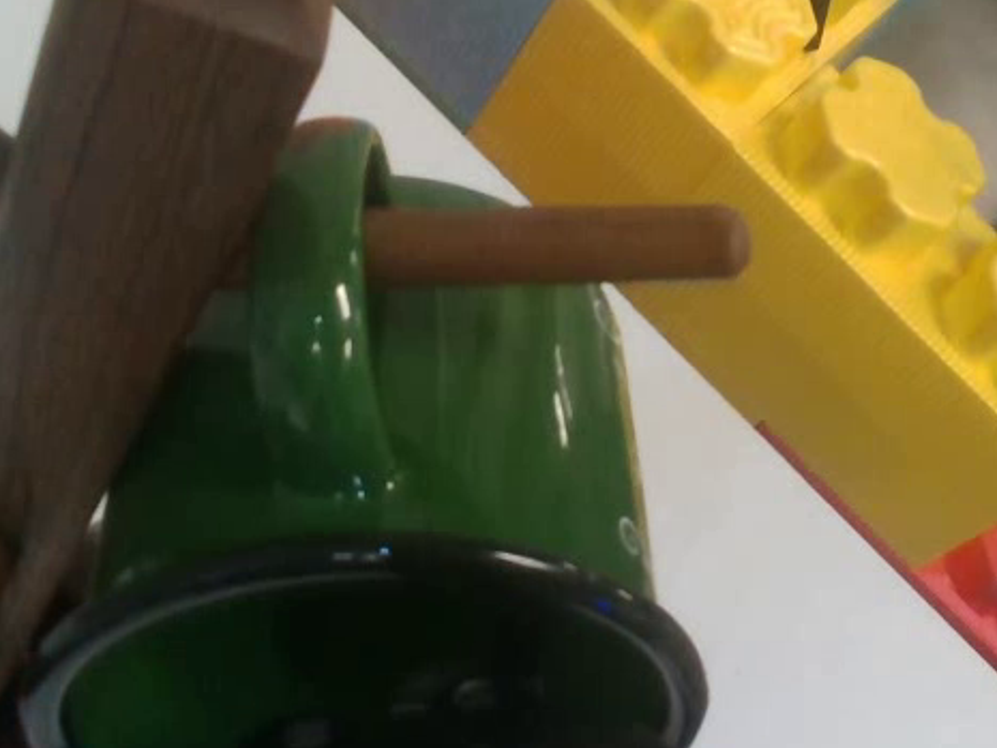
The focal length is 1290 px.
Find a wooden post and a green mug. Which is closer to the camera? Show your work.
Wooden post: pixel (127, 281), depth ≈ 14.3 cm
Green mug: pixel (449, 434), depth ≈ 16.7 cm
Compare the depths: 14.3 < 16.7
Answer: wooden post
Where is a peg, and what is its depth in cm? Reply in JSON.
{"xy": [556, 245], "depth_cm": 15.1}
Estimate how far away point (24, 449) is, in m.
0.171
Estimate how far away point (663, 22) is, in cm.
82.5
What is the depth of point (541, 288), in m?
0.193
